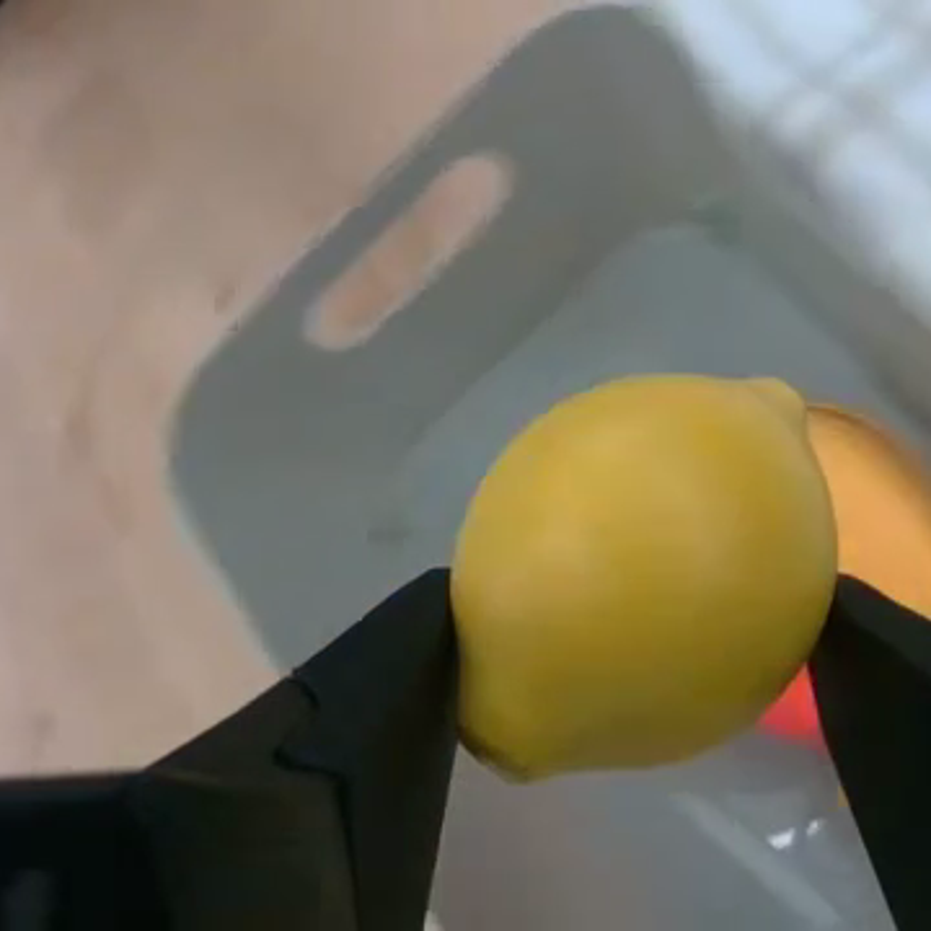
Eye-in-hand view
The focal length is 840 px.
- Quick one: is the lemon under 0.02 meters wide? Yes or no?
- No
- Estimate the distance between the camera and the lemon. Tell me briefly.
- Approximately 0.073 meters.
